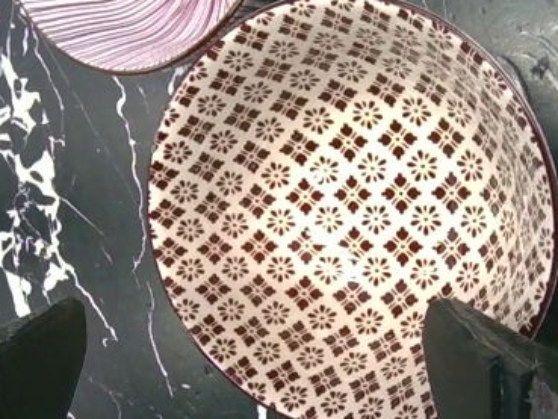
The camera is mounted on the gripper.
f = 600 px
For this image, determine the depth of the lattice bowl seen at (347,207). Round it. About 0.20 metres.
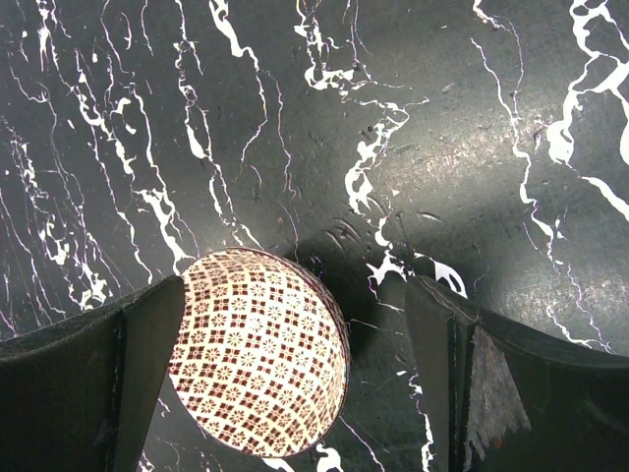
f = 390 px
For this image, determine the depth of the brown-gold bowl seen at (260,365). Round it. About 0.25 metres.
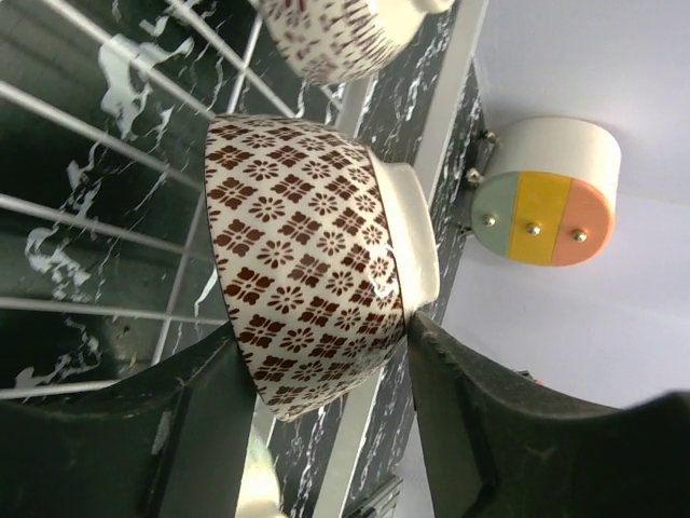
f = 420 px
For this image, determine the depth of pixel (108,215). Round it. About 0.18 metres.
